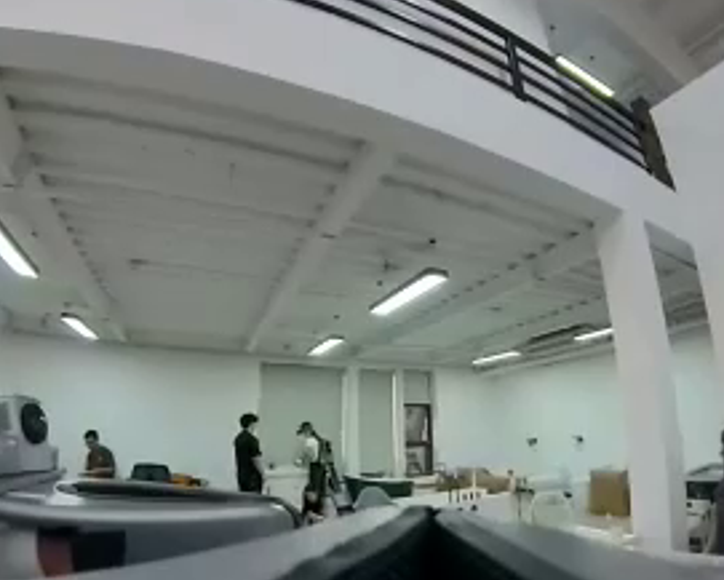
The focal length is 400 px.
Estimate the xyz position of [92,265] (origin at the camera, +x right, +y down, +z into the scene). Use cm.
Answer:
(-257.1, -24.6, 359.7)

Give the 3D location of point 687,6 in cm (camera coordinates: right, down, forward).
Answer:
(411.6, -389.5, 367.3)

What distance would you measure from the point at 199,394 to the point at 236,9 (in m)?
5.309

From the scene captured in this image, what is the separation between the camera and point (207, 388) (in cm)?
572.8

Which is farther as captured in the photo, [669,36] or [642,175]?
[669,36]

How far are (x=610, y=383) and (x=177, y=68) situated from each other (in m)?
6.398

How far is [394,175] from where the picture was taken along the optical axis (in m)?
2.323

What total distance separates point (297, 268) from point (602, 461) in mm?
5182

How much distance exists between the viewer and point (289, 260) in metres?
3.480

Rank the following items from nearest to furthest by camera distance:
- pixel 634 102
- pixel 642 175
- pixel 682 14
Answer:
pixel 642 175 → pixel 634 102 → pixel 682 14

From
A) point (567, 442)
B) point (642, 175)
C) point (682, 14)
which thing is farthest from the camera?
point (567, 442)

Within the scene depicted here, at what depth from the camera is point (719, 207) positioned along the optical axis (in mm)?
2208

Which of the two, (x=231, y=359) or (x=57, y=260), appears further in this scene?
(x=231, y=359)

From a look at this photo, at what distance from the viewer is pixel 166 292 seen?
13.983ft

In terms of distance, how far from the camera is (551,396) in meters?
5.850

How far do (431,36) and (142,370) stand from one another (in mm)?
5534

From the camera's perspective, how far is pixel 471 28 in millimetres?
2381

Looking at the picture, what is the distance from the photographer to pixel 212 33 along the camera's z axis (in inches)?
52.81

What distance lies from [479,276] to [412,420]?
283.8 centimetres

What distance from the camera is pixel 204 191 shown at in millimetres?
2496

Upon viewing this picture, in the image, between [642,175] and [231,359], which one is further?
[231,359]

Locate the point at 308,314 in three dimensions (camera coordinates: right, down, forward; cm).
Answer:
(-65.7, 29.1, 496.9)

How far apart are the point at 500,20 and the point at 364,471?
220.73 inches
